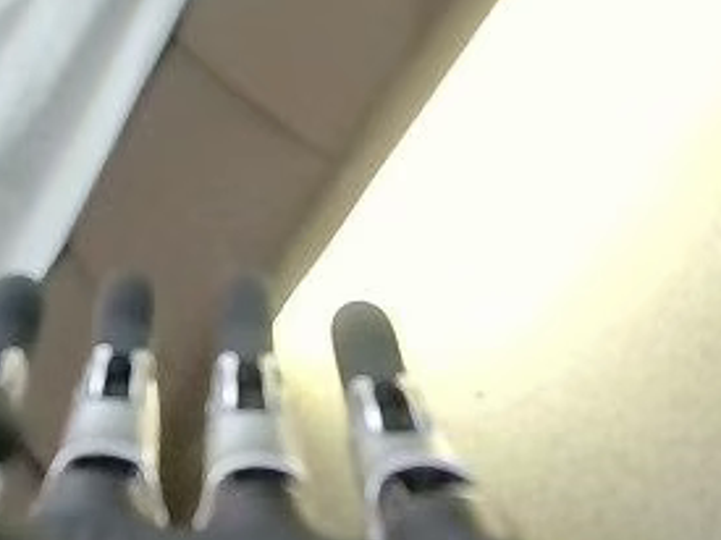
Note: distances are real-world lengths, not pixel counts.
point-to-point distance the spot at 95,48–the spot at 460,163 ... 312 mm
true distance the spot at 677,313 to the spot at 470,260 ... 142 mm
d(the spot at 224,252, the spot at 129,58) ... 162 mm
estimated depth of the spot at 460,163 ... 687 mm
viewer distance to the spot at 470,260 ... 693 mm
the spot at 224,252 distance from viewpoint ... 574 mm
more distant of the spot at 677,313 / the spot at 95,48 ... the spot at 677,313
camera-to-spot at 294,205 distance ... 551 mm
